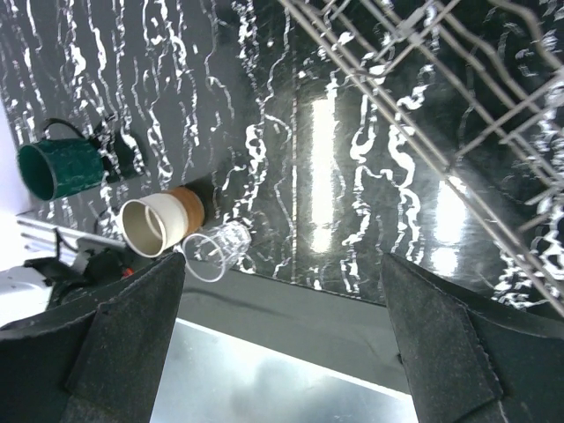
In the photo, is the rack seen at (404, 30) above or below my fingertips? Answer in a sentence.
In the photo, the rack seen at (404, 30) is above the fingertips.
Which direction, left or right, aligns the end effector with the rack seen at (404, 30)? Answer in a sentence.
I'm going with right.
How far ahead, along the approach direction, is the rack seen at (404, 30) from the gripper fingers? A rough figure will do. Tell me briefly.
Roughly 240 millimeters ahead of the tips.
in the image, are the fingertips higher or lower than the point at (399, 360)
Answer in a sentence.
The fingertips are higher in the image.
